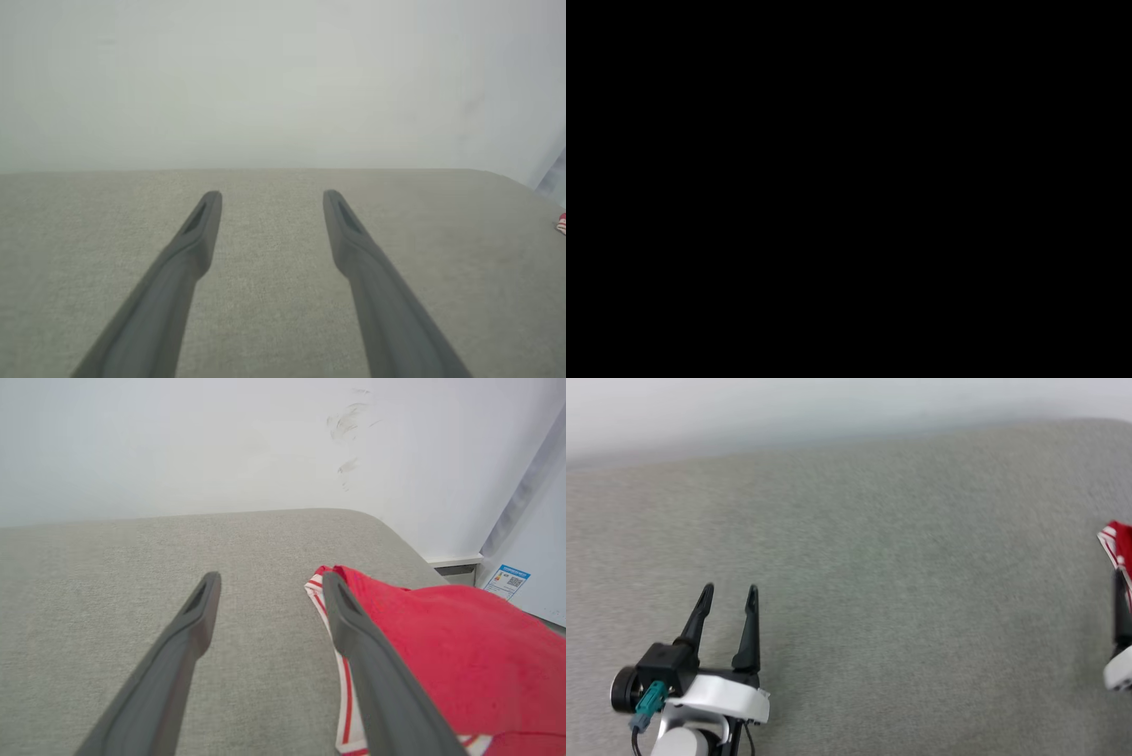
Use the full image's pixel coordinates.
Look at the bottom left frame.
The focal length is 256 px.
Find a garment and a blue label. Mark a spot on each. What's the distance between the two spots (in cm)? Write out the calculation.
Garment: at (459, 651), depth ≈ 17.9 cm
Blue label: at (506, 579), depth ≈ 80.6 cm
Offset in the image plane ≈ 63.9 cm
Depth offset = 80.6 − 17.9 = 62.7 cm
Straight-line distance = √(offset in the image plane² + depth offset²) = √(63.9² + 62.7²) = 89.5 cm
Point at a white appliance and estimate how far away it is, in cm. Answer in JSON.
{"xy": [554, 561], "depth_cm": 70.7}
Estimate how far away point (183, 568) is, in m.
0.28
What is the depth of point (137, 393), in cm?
43.1
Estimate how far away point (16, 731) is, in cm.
15.2
